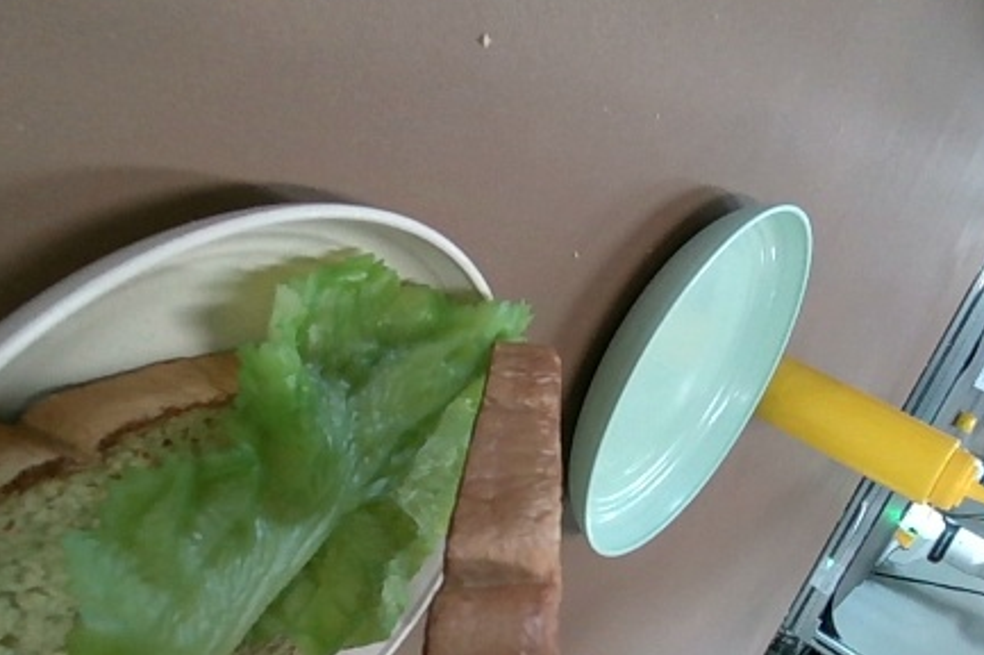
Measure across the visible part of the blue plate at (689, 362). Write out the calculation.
Actual size ≈ 19.0 cm
Opposite edges: (590, 542), (775, 208)
Size in the image = sqrt((775 - 590)^2 + (542 - 208)^2) = 382 px
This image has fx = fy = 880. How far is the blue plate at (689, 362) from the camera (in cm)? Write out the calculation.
Distance from the camera = focal length * actual size / size in the image = 880 * 19.0 / 382 = 43.8 cm
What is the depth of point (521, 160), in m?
0.283
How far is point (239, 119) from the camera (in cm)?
19.6
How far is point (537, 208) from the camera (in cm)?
30.3
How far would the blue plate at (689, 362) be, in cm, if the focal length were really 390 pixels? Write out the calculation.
Distance from the camera = focal length * actual size / size in the image = 390 * 19.0 / 382 = 19.4 cm
